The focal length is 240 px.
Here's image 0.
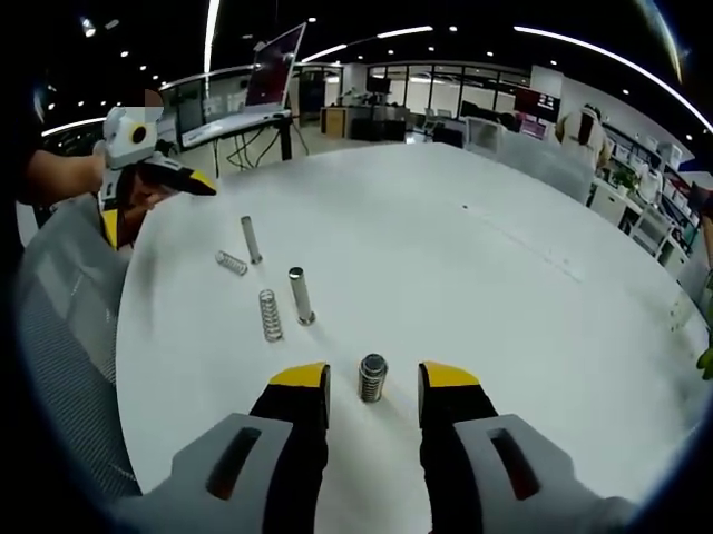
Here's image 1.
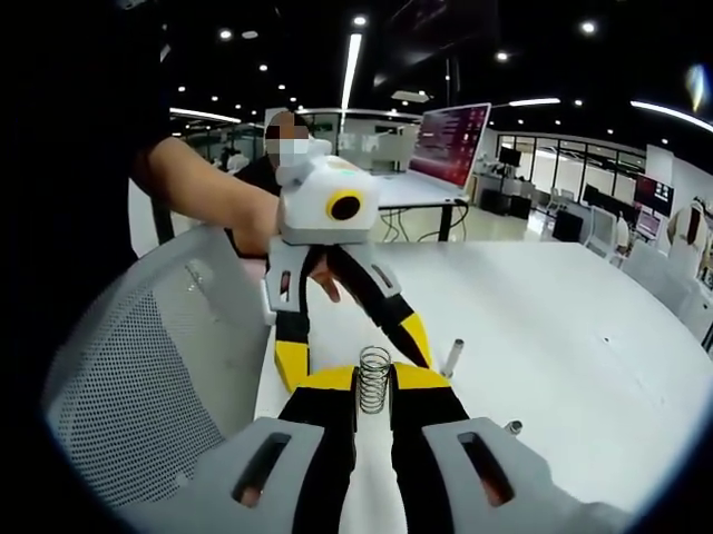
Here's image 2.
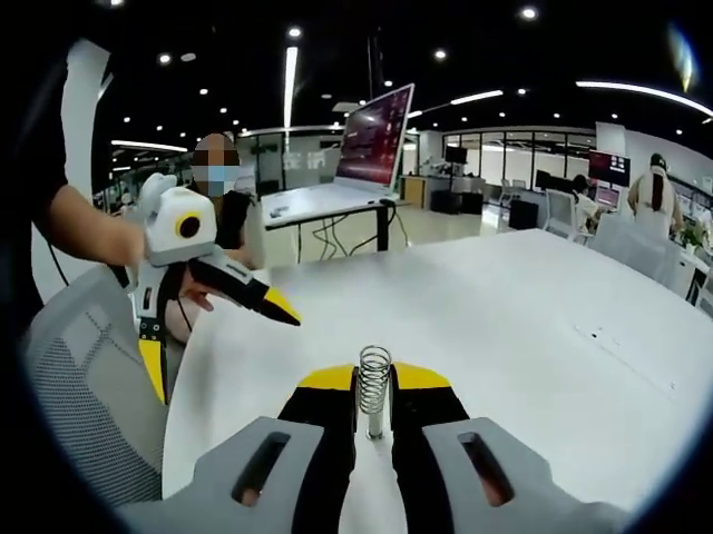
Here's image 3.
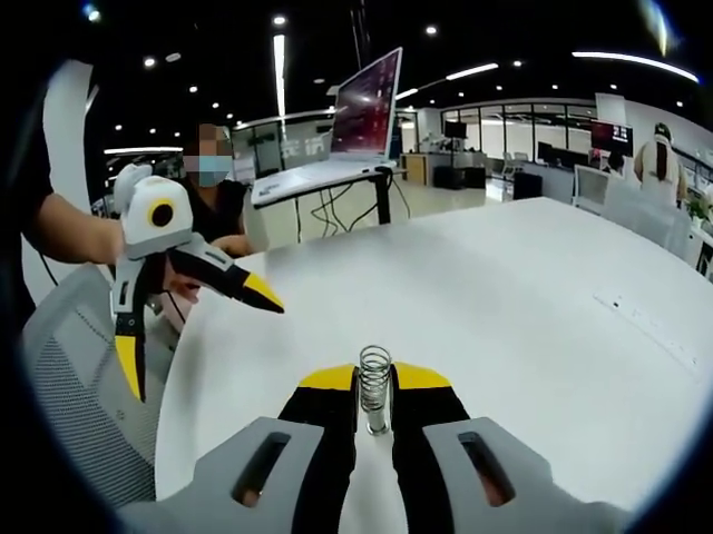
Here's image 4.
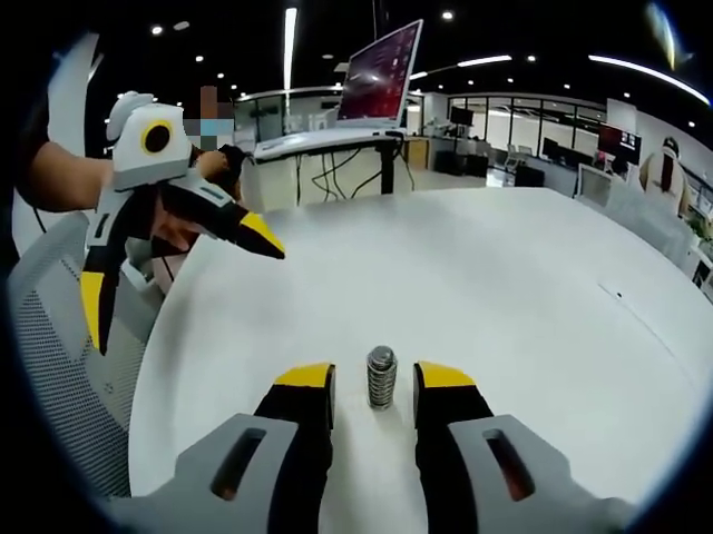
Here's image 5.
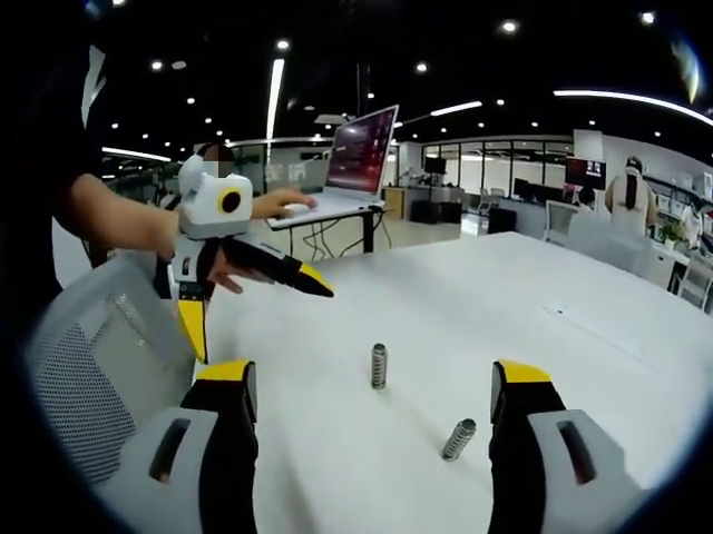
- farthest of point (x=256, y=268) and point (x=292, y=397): Point (x=256, y=268).
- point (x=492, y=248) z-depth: 75.8 centimeters.
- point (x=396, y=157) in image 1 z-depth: 545.8 centimeters.
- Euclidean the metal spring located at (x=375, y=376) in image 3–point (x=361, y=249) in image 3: 35.5 centimeters.
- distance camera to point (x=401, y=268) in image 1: 51.2 centimeters.
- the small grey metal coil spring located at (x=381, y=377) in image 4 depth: 10.9 centimeters.
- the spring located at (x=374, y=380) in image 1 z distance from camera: 11.1 centimeters.
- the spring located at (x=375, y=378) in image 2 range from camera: 11.4 centimeters.
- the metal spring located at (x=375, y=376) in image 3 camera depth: 11.2 centimeters.
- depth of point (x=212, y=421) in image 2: 16.2 centimeters.
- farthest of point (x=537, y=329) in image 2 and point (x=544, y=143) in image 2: Point (x=544, y=143) in image 2.
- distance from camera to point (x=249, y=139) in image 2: 477.6 centimeters.
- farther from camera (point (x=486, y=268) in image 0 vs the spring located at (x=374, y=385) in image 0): Point (x=486, y=268) in image 0.
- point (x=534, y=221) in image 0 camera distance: 42.2 centimeters.
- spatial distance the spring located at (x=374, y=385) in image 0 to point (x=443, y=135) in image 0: 491.4 centimeters.
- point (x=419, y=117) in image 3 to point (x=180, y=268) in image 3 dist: 655.1 centimeters.
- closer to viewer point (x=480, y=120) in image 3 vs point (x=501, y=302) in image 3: Point (x=501, y=302) in image 3.
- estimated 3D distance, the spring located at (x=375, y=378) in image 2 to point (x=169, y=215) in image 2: 20.7 centimeters.
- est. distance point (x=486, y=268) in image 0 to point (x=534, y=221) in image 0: 27.6 centimeters.
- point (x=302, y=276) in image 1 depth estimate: 17.7 centimeters.
